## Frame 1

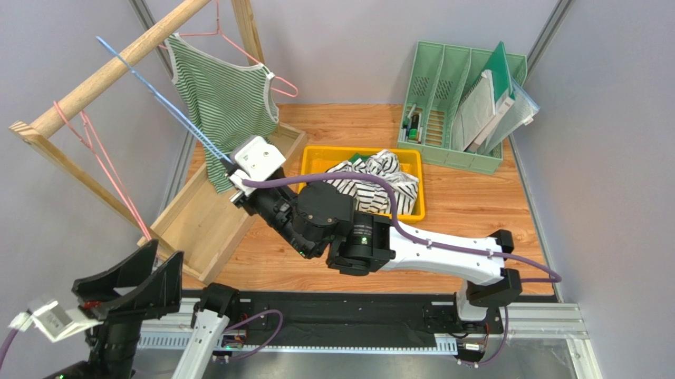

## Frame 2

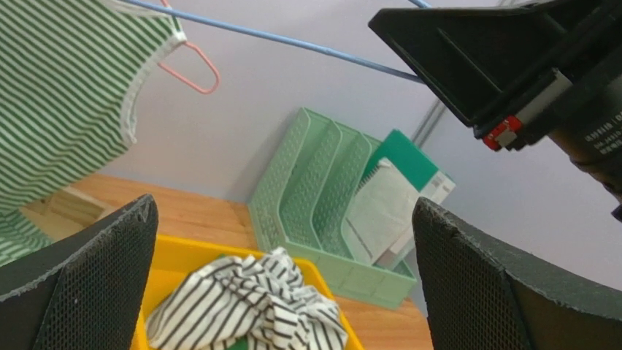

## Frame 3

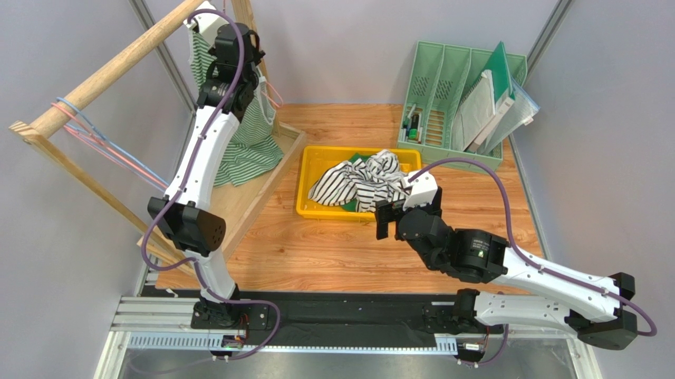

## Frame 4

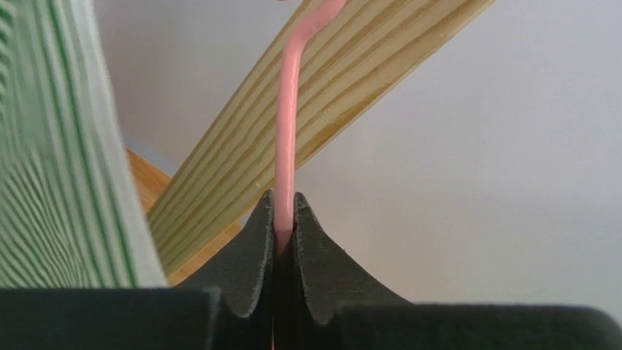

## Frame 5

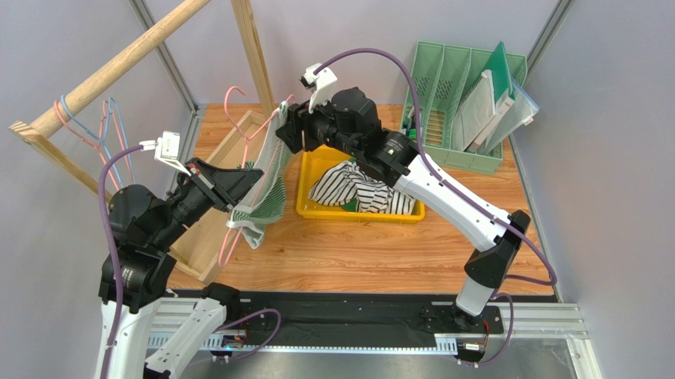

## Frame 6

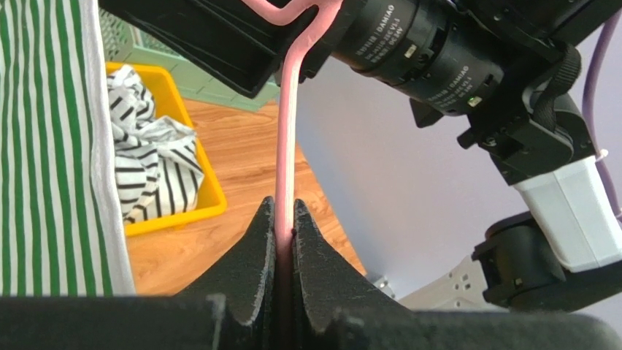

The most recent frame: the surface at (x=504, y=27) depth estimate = 0.236 metres
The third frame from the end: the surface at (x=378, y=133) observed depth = 0.444 metres
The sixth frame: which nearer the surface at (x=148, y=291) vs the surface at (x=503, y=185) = The surface at (x=148, y=291)
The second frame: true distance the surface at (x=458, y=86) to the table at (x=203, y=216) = 0.810 metres
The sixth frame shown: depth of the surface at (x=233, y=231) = 0.753 metres
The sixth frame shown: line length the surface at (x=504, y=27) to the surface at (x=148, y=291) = 0.516 metres
